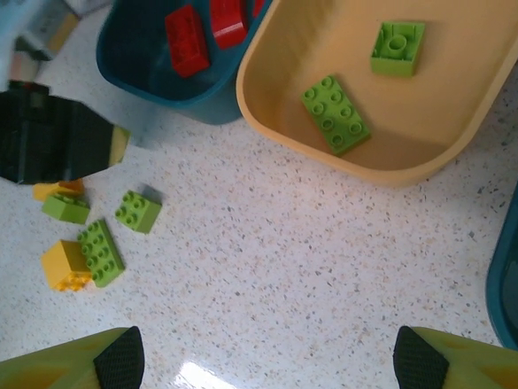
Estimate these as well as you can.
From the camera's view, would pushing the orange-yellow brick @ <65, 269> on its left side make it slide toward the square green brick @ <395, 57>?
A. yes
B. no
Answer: A
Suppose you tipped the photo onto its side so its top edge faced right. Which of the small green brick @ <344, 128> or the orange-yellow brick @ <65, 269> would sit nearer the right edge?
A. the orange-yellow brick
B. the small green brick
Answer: B
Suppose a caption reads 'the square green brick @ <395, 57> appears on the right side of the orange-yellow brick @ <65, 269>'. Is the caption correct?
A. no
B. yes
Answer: B
